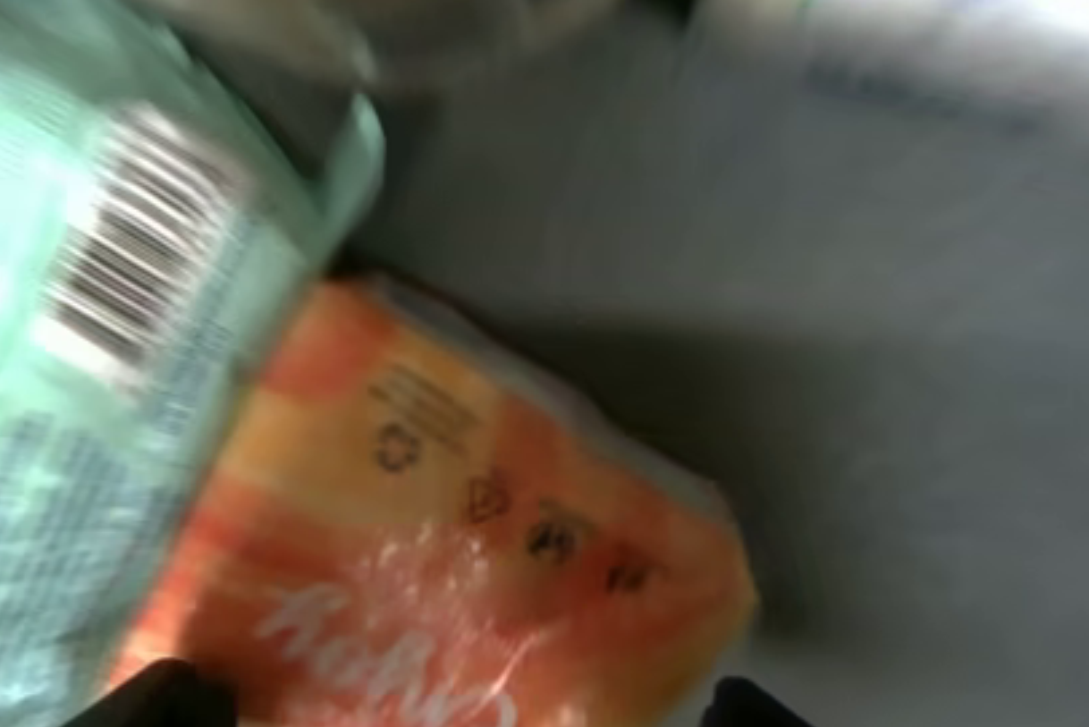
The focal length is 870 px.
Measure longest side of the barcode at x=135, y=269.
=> 1.1 inches
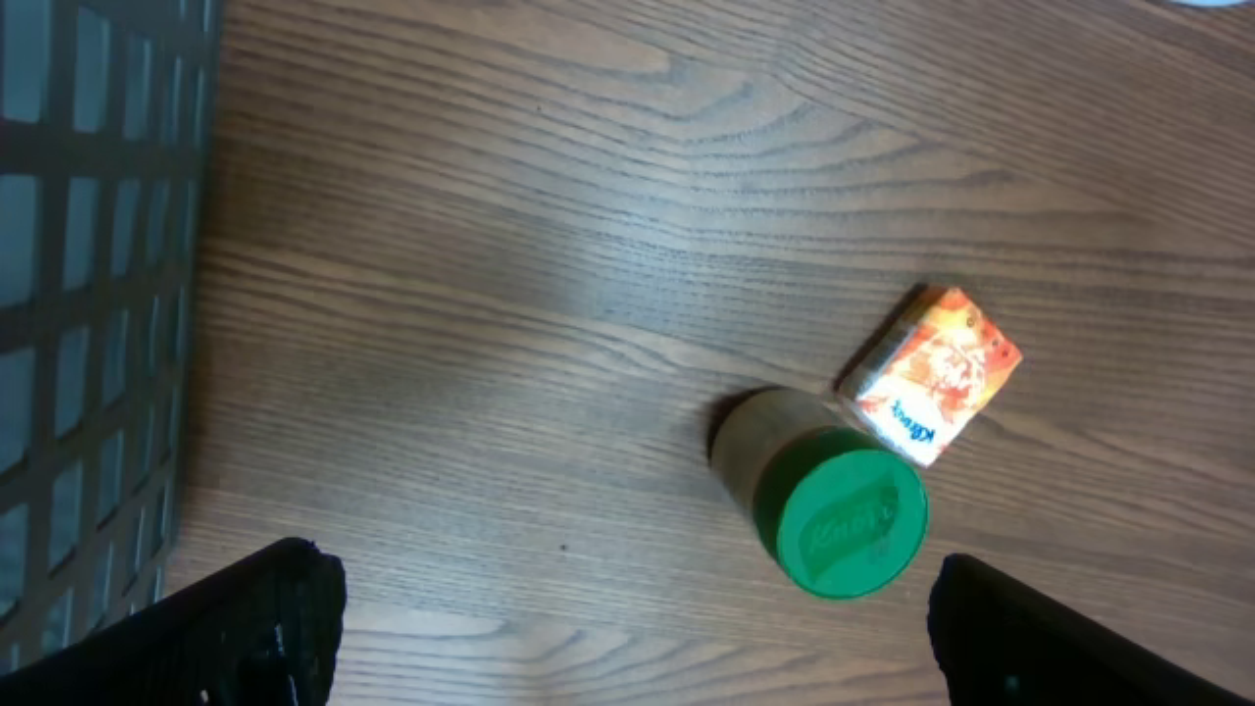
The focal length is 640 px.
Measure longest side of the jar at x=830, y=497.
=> 3.9 inches
